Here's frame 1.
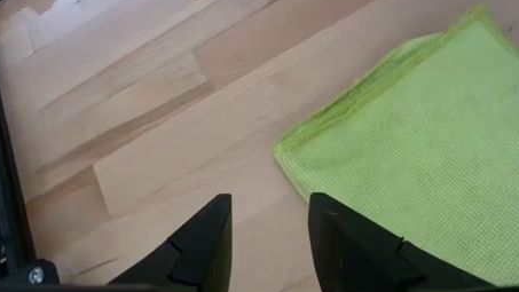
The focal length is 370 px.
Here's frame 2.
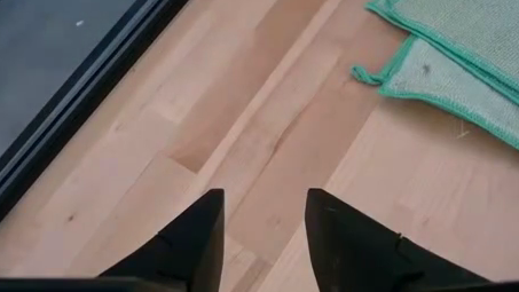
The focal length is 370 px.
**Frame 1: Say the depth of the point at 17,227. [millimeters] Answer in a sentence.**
It's roughly 242 millimetres from the lens.

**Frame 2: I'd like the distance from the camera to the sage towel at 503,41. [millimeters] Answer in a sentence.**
That's 278 millimetres.

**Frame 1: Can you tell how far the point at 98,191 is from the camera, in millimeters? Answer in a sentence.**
It's 257 millimetres away.

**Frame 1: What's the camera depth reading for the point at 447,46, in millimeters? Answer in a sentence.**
It's about 254 millimetres away.

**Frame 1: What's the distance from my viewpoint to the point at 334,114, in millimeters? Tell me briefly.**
243 millimetres.

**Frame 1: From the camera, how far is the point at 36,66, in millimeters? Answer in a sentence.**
It's roughly 319 millimetres from the lens.

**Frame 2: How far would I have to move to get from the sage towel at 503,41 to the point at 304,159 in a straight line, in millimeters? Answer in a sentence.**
The distance is about 165 millimetres.

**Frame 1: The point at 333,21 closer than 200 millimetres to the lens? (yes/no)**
no

